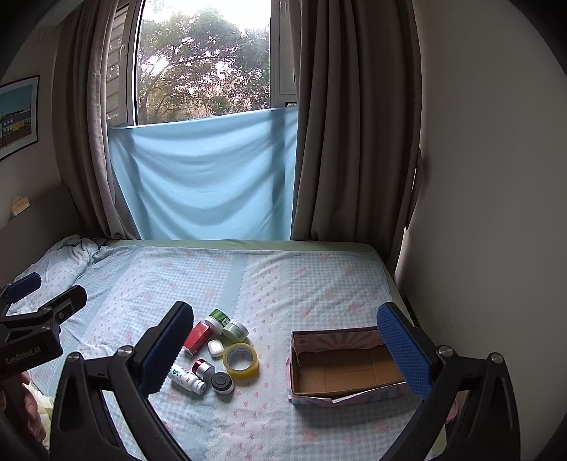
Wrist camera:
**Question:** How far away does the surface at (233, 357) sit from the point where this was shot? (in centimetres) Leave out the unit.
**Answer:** 55.3

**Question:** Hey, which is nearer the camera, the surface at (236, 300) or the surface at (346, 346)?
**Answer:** surface at (346, 346)

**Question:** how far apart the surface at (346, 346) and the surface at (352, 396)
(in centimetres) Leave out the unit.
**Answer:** 18.4

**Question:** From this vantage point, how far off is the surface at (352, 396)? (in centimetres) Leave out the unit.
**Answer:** 36.2

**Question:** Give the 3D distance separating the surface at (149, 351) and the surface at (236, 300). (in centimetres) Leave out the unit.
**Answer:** 69.5

